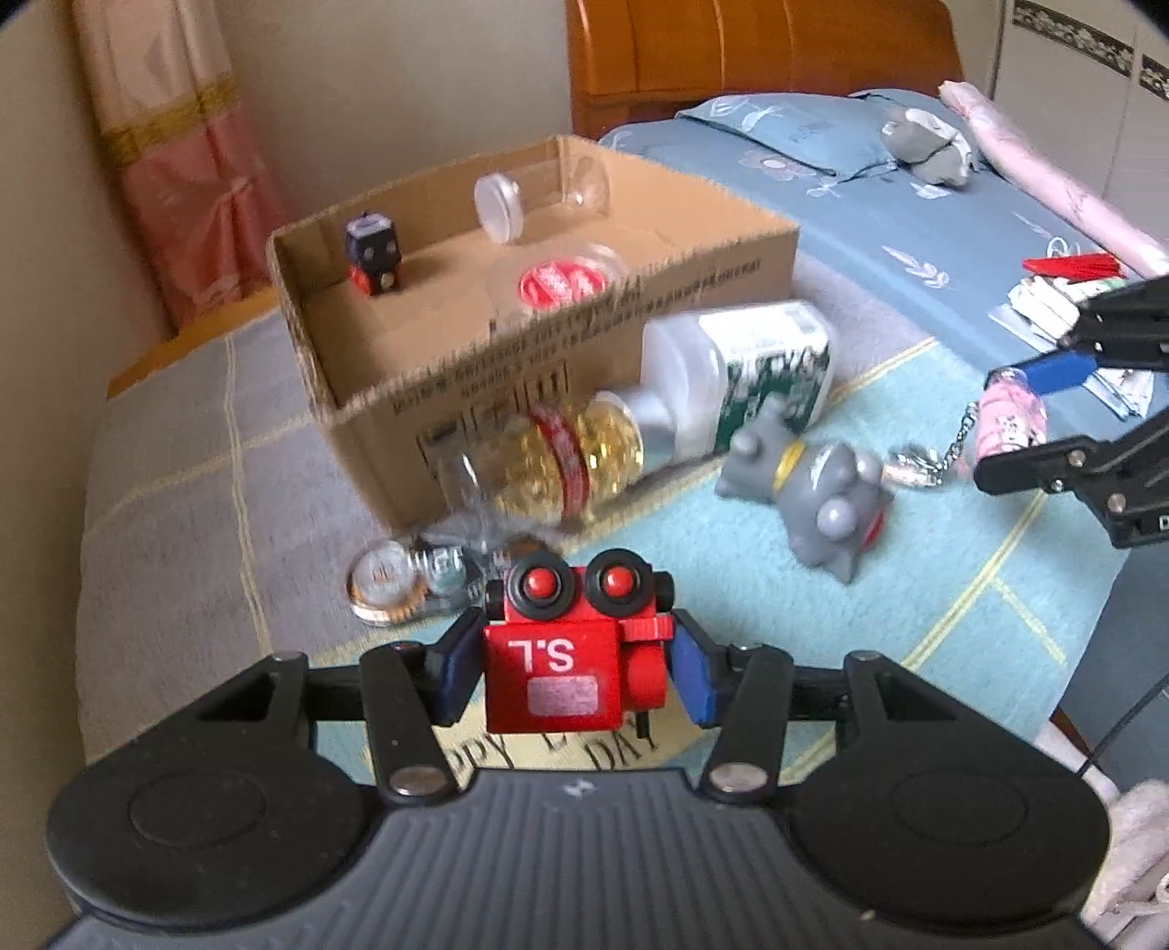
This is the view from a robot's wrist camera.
[request] Looking at the picture, what's the actual width of the red robot toy at <574, 641>? No need to be exact. Tell me briefly.
[reply] Roughly 47 mm.
[request] Along the viewing direction, how far away is the red robot toy at <574, 641>? No need to be exact. Tell me briefly.
[reply] That's 130 mm.
[request] Find the depth of the pillow at <830, 133>. No need to be exact. Tell me briefly.
[reply] It's about 813 mm away.
